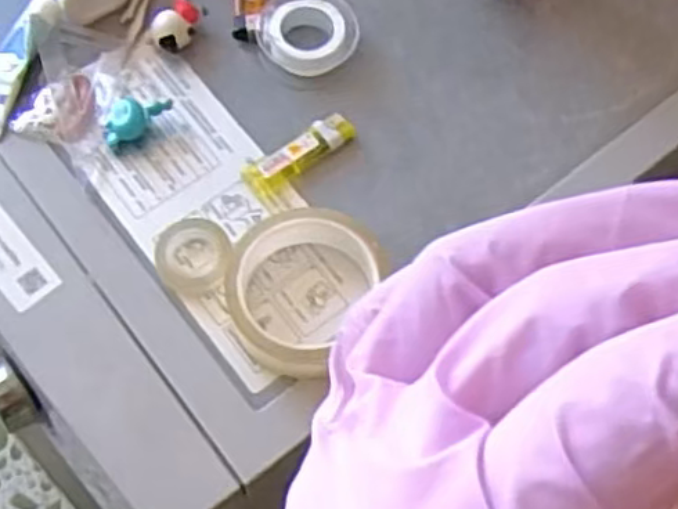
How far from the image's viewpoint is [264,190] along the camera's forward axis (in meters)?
0.57

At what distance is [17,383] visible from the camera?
535 mm

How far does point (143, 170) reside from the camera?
0.57 metres

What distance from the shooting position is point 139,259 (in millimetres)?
542

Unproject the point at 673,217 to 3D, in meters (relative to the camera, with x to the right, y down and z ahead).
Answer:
(0.048, -0.005, 0.130)

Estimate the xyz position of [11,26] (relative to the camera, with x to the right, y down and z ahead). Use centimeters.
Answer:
(-22.5, -15.7, 60.6)

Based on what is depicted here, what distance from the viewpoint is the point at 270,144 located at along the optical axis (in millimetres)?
582

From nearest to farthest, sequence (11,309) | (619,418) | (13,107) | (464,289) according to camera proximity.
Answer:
(619,418)
(464,289)
(11,309)
(13,107)

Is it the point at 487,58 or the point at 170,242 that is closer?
the point at 170,242

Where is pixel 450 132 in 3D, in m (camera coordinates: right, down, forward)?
(0.073, -0.081, 0.590)

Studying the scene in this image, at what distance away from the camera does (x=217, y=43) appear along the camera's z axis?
0.60 m

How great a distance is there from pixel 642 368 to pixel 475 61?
53.4cm

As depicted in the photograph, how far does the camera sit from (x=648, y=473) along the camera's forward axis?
0.313 ft

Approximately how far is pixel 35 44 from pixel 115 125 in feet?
0.27

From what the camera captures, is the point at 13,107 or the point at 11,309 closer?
the point at 11,309

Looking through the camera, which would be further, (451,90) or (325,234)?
(451,90)

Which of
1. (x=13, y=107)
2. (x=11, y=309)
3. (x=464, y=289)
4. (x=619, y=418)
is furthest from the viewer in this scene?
(x=13, y=107)

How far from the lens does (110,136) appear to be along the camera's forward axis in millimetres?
567

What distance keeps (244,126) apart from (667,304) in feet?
1.62

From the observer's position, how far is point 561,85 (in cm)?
60.6

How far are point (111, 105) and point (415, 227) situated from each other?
214 mm

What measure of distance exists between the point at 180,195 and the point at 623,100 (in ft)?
0.99

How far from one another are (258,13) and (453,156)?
0.17 meters
